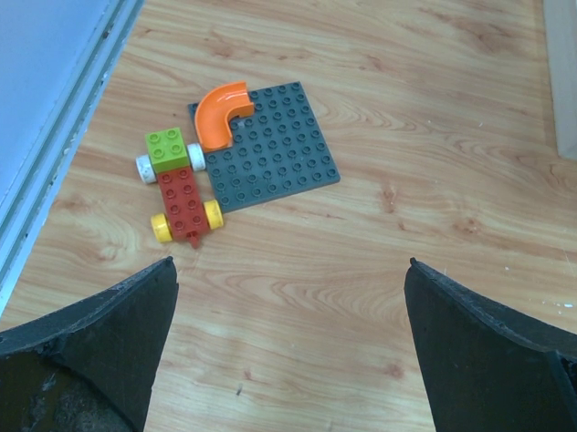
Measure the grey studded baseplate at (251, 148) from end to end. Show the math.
Actual size ≈ 12.5 cm
Edges: (206, 161), (320, 129)
Size in pixels = √((320 - 206)² + (161 - 129)²) = 118 px
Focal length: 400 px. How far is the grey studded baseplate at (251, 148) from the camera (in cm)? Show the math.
Depth = focal length · actual size / size in pixels = 400 · 12.5 / 118 = 42.4 cm
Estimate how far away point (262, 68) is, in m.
0.46
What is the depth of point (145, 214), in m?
0.38
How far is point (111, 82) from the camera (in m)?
0.43
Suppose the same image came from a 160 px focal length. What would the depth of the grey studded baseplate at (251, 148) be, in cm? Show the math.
Depth = focal length · actual size / size in pixels = 160 · 12.5 / 118 = 16.9 cm
